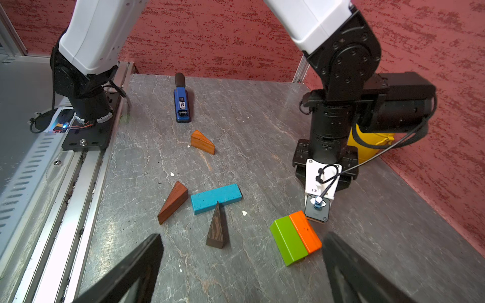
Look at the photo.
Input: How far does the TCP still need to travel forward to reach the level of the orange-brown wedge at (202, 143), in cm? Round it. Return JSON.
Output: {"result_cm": 29}
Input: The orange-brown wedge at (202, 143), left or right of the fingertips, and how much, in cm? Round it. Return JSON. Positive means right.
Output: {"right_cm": -9}
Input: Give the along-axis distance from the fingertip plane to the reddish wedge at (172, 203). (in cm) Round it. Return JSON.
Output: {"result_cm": 14}
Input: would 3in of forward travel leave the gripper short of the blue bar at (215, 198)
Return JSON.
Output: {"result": true}
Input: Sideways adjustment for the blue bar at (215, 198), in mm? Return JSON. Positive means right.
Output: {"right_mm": -46}
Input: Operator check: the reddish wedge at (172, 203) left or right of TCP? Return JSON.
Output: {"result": "left"}
